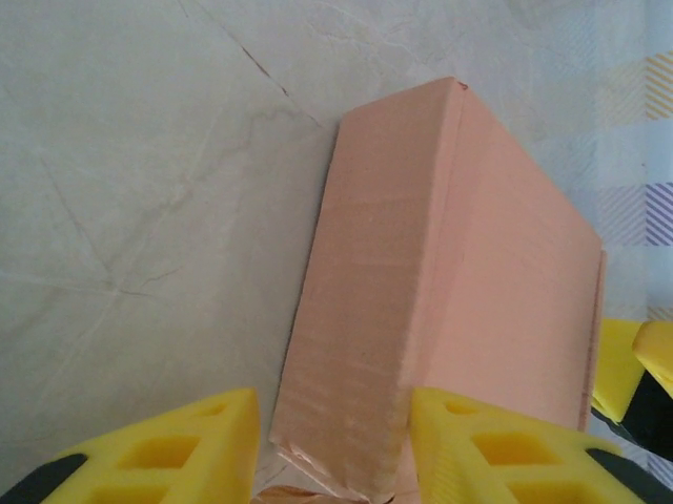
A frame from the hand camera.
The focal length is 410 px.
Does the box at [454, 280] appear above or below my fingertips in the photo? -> Above.
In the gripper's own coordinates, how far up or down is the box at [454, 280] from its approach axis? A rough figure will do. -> 2 centimetres up.
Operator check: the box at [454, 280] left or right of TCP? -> Right.
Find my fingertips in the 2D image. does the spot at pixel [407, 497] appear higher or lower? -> Lower.
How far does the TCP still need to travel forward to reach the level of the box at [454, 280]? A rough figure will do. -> Approximately 2 centimetres.
